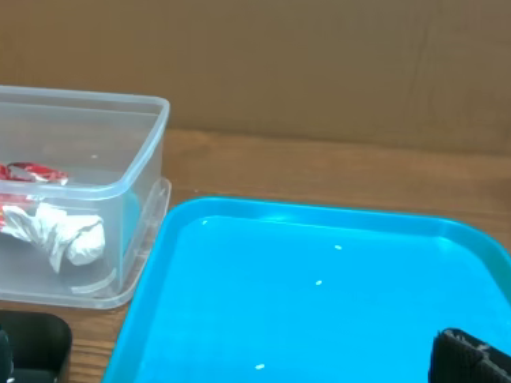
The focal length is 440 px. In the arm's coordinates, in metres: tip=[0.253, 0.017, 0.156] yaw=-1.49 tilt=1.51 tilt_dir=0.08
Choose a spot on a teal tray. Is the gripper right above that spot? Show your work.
Teal tray: at (330, 311)
Spot straight below the gripper: below the image
Error right in the image: about 0.092 m
Error up in the image: about 0.177 m
Image right, in the arm's axes = (cos(yaw), sin(yaw)) = (cos(-1.49), sin(-1.49)) = (0.081, -0.997)
Image up, in the arm's axes = (-sin(yaw), cos(yaw)) = (0.997, 0.081)
Move = error right * image right + error up * image up = 0.092 * (0.081, -0.997) + 0.177 * (0.997, 0.081) = (0.184, -0.077) m
Goal = tip + move = (0.253, 0.017) + (0.184, -0.077) = (0.437, -0.060) m
Length of the move = sqrt(0.184^2 + (-0.077)^2) = 0.199 m
Lined up (within 0.02 m)? 0.199 >= 0.02, so no
